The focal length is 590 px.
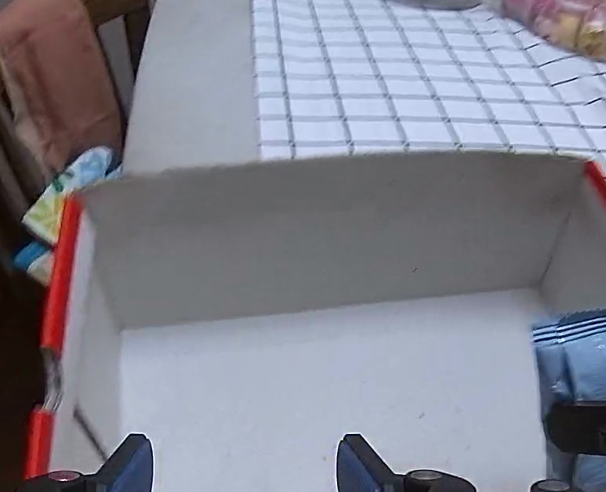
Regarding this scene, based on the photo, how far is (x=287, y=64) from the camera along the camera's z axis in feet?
1.852

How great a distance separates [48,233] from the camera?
681 mm

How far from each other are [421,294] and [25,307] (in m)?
0.536

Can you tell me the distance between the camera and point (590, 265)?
0.984ft

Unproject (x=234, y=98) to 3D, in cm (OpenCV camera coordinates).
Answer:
(-6.0, -13.5, 52.0)

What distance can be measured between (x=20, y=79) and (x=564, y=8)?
66.5cm

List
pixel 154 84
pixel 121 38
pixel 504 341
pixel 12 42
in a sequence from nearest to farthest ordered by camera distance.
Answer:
pixel 504 341 < pixel 154 84 < pixel 12 42 < pixel 121 38

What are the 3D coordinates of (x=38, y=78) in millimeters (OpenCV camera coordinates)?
(-330, -221, 673)

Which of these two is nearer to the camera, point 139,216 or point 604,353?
point 604,353

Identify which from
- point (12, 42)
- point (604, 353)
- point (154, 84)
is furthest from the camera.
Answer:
point (12, 42)

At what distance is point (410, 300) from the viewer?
1.161 feet

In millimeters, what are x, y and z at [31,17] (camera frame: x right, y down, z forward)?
(-330, -296, 641)

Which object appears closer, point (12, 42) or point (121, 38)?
point (12, 42)

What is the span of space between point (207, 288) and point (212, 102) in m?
0.249

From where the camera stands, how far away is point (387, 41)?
2.017ft

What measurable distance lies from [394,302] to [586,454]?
0.624 feet

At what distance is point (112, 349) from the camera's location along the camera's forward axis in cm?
30.3

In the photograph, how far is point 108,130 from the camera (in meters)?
0.787

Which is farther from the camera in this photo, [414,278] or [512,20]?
[512,20]

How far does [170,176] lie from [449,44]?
0.457m

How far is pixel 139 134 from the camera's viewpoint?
0.480 m

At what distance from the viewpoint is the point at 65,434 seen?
194 mm

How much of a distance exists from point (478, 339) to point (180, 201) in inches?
7.44
